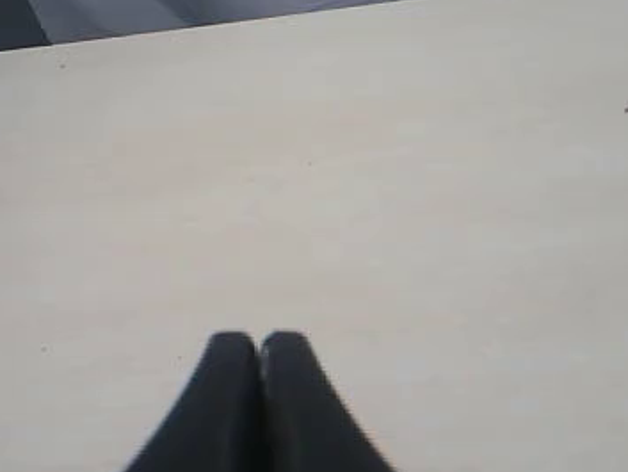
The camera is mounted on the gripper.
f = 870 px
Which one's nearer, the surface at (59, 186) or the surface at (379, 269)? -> The surface at (379, 269), it seems.
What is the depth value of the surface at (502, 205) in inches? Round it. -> 17 inches.
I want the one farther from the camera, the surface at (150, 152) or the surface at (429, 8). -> The surface at (429, 8), by depth.
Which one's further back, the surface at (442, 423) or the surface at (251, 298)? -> The surface at (251, 298) sits farther back.
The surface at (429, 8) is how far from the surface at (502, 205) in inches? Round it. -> That's roughly 10 inches.
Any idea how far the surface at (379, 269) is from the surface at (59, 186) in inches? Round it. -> That's roughly 8 inches.
